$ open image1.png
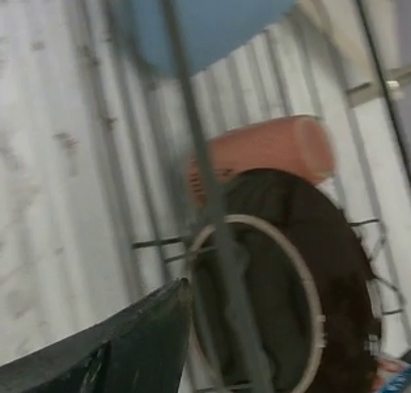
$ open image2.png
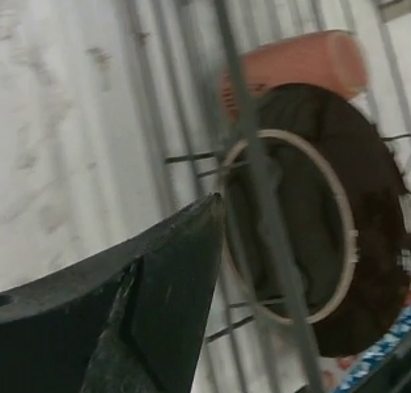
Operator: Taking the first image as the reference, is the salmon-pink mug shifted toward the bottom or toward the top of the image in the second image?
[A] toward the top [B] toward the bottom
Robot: [A] toward the top
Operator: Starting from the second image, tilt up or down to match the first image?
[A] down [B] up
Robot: [B] up
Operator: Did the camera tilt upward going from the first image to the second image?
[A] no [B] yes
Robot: [A] no
